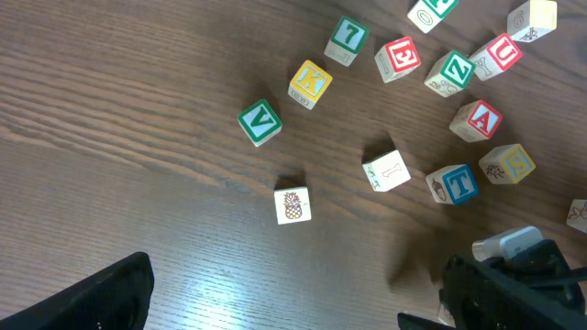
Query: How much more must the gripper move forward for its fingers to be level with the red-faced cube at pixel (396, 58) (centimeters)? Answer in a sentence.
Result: The red-faced cube at pixel (396, 58) lies ahead of the gripper tips, along the gripper axis, by 23.2 centimeters.
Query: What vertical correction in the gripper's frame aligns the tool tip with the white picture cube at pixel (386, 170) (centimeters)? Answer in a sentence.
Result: In the tool frame, the vertical correction needed to align with the white picture cube at pixel (386, 170) is 5.4 centimeters down.
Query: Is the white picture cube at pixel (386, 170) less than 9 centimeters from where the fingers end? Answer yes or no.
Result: No.
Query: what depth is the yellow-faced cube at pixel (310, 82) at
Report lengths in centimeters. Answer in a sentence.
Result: The distance between the lens and the yellow-faced cube at pixel (310, 82) is 27.5 centimeters.
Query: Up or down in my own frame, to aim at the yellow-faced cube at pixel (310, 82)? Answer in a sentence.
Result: In the camera picture, the vertical way to aim at the yellow-faced cube at pixel (310, 82) is up.
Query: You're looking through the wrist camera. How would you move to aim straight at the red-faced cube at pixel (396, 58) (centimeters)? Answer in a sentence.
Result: You point straight at the red-faced cube at pixel (396, 58) after moving 9.7 centimeters to the right and 3.9 centimeters up.
